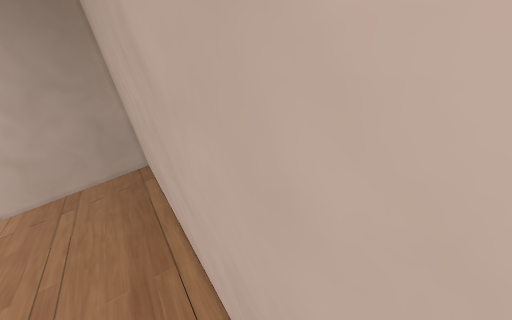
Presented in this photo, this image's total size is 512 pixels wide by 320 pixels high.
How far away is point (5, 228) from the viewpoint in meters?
2.71

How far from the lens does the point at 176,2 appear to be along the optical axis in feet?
0.90

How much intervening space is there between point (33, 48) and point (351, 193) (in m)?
3.63

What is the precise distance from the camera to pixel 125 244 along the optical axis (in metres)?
2.00

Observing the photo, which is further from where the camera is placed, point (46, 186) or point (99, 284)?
point (46, 186)

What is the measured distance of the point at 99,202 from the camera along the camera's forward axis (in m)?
2.79

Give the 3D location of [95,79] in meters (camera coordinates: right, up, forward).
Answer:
(-1.837, 0.922, 2.999)

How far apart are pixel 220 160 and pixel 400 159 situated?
270mm

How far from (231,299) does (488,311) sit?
921 millimetres

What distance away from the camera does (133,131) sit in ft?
10.94

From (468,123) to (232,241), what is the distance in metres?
0.46

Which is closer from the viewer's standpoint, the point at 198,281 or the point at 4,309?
the point at 198,281

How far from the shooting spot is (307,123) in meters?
0.16

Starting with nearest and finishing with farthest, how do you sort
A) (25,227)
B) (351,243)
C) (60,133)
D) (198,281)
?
1. (351,243)
2. (198,281)
3. (25,227)
4. (60,133)

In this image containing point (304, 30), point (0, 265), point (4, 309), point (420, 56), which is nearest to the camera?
point (420, 56)

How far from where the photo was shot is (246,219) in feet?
1.17

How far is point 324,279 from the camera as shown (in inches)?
8.63

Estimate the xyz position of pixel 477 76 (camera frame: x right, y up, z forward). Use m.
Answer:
(0.066, 0.025, 0.078)

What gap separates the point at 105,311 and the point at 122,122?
2356 mm

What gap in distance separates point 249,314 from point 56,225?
2672 mm

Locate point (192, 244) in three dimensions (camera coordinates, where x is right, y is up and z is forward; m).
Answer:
(-0.407, -0.542, 1.680)

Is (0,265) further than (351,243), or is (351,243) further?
(0,265)

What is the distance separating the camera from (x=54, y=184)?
10.061 feet
